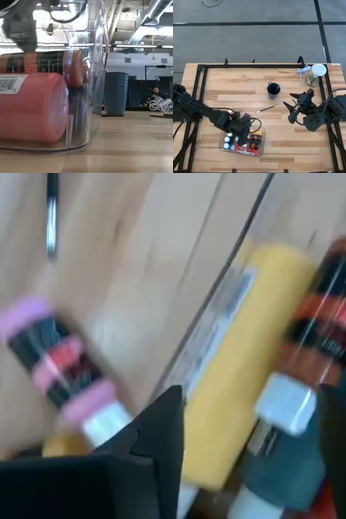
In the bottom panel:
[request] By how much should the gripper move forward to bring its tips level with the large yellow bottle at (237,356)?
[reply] 0.058 metres
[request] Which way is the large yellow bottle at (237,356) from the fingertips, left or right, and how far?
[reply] 0.001 metres left
